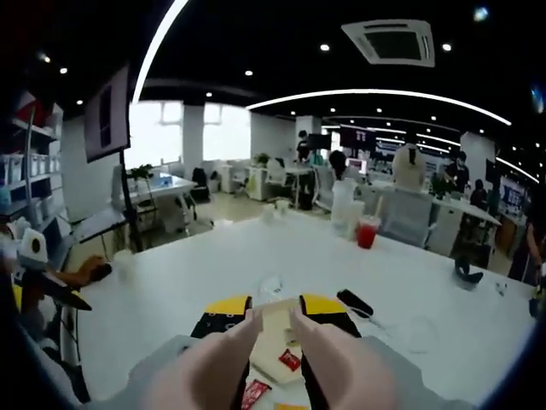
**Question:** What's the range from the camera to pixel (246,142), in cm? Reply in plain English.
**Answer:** Measured from the camera, pixel (246,142) is 560.1 centimeters away.

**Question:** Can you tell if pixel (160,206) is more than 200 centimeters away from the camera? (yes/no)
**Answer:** Yes

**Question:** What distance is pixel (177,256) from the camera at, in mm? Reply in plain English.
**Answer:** Seen from the camera, pixel (177,256) lies at a depth of 588 millimeters.

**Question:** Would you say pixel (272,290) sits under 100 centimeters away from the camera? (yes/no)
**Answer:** Yes

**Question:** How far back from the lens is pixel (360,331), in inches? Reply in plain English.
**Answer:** In camera coordinates, pixel (360,331) has a depth of 12.3 inches.

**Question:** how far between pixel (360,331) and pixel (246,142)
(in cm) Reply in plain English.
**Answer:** A string stretched from pixel (360,331) to pixel (246,142) would measure 599.7 centimeters.

